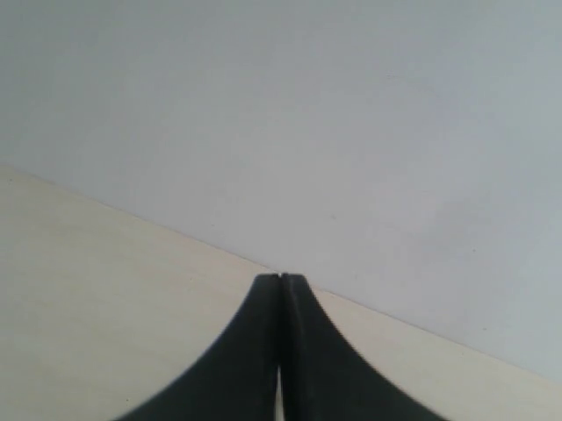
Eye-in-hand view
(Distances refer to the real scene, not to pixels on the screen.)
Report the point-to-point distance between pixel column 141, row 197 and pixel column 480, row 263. Around 21.7 in.
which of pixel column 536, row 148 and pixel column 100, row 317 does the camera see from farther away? Looks like pixel column 536, row 148.
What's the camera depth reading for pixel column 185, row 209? Around 26.8 in.
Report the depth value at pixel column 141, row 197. Somewhere near 26.6 in.
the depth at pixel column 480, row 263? Close to 27.8 in.
